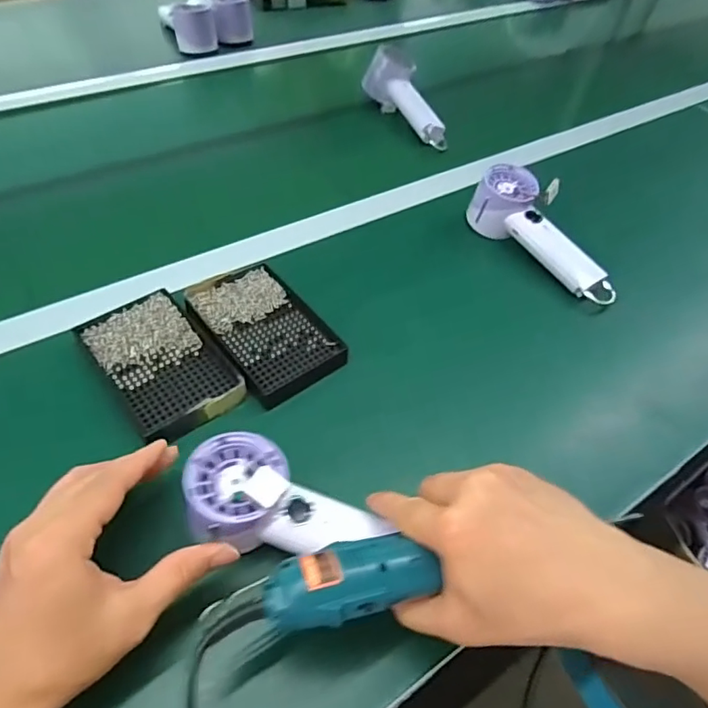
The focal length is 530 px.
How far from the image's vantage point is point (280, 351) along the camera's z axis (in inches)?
18.67

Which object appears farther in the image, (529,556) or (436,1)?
(436,1)

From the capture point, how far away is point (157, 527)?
393 millimetres

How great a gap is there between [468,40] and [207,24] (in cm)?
108.9

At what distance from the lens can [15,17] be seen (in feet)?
3.285

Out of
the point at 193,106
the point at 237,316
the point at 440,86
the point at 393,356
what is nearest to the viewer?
the point at 237,316

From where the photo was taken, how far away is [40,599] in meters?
0.261

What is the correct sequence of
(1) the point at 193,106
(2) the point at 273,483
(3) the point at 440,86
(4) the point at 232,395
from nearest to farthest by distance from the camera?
1. (2) the point at 273,483
2. (4) the point at 232,395
3. (1) the point at 193,106
4. (3) the point at 440,86

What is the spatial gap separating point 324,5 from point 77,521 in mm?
1121

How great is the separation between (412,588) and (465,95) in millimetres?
1808

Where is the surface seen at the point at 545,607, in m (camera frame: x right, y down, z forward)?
(0.097, 0.129, 0.272)

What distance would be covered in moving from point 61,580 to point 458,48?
1.823 metres

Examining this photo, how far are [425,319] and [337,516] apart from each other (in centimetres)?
29.5

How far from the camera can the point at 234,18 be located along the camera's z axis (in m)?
0.885

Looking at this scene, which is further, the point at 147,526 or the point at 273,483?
the point at 147,526

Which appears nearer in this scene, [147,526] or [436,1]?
[147,526]

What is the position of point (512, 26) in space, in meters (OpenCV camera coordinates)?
(0.477, -0.990, 1.598)

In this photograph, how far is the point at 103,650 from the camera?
27.7 centimetres

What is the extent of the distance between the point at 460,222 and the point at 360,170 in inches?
9.11

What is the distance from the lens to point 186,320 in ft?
1.567

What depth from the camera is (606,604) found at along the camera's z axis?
0.898 ft

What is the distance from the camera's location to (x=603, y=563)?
0.913ft

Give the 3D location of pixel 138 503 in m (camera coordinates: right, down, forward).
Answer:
(-0.161, 0.112, 0.397)
